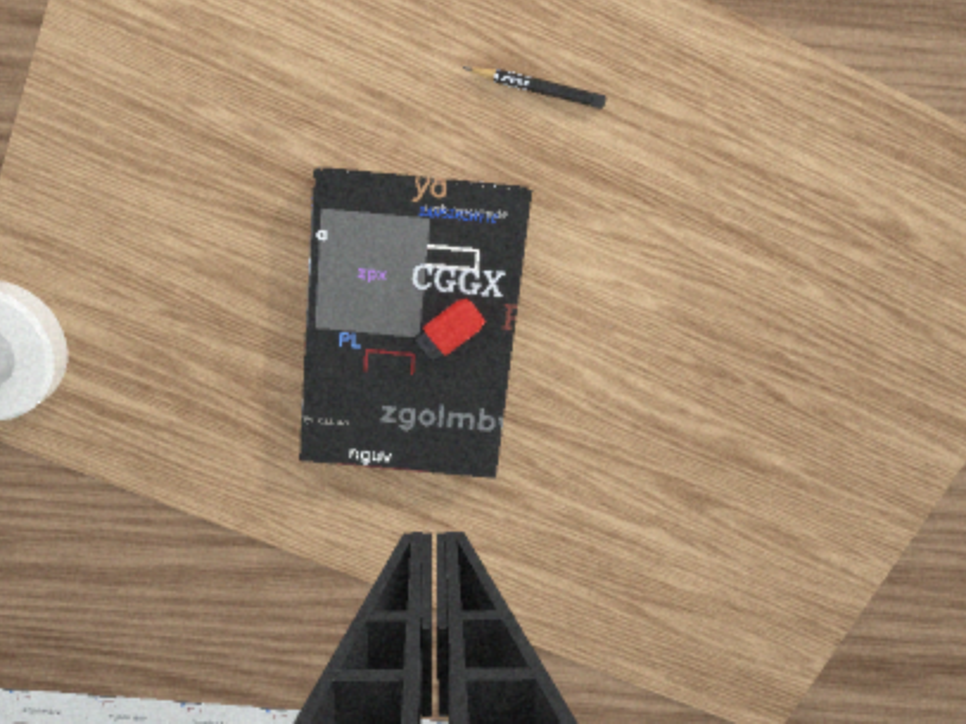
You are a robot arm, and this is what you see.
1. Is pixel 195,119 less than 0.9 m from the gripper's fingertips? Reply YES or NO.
YES
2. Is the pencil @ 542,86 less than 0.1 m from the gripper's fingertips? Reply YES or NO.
NO
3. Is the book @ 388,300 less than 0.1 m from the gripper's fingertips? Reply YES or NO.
NO
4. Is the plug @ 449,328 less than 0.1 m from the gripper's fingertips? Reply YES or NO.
NO
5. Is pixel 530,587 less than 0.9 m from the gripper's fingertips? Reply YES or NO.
YES
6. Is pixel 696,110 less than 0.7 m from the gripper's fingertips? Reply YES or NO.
YES
